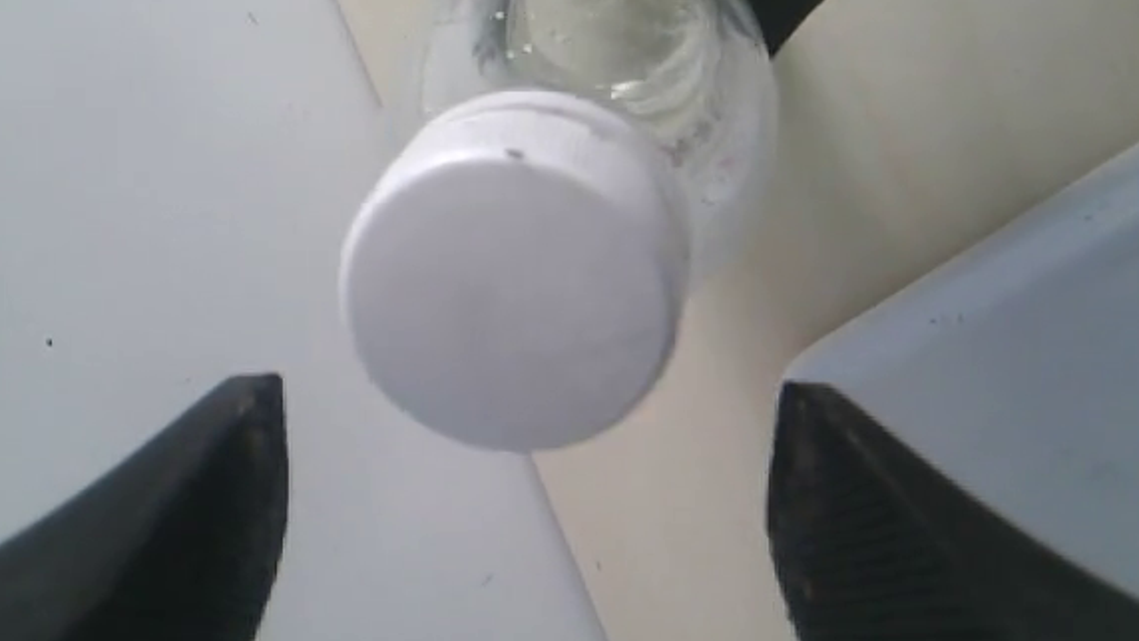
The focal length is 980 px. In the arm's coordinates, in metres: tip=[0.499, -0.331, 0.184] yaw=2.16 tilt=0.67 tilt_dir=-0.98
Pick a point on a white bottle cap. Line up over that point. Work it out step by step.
White bottle cap: at (568, 303)
Going straight down, the gripper lands at: (1000, 103)
Gap right in the picture ≈ 0.008 m (measured parallel to the ground, though from here the point appears left of the landing spot)
Gap up in the picture ≈ 0.024 m (measured parallel to the ground, though from here the point appears below the landing spot)
Picture right, in the arm's axes = (cos(yaw), sin(yaw)) = (cos(2.16), sin(2.16)) = (-0.556, 0.831)
Picture up, in the arm's axes = (-sin(yaw), cos(yaw)) = (-0.831, -0.556)
Move = gap right · picture right + gap up · picture up = 0.008 · (-0.556, 0.831) + 0.024 · (-0.831, -0.556) = (-0.024, -0.007) m
Target = tip + move = (0.499, -0.331) + (-0.024, -0.007) = (0.475, -0.338) m
Distance to move = √((-0.024)² + (-0.007)²) = 0.025 m
Lined up before the move (within 0.02 m)? 0.025 ≥ 0.02, so no
